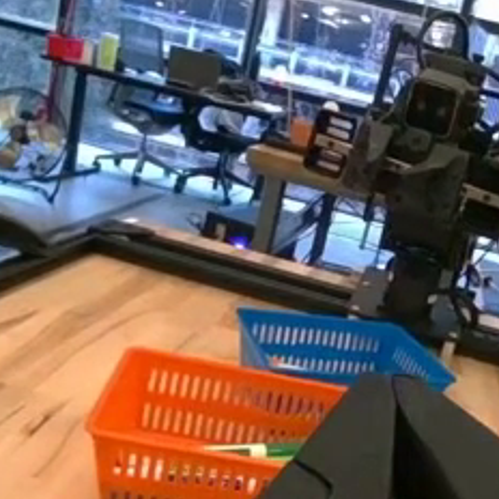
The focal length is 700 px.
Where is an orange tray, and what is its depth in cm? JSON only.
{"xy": [179, 405], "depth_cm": 46.0}
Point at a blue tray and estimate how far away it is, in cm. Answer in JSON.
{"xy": [321, 347], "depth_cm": 60.0}
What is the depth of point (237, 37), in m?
3.96
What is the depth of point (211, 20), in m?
3.96
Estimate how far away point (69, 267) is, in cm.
73.3
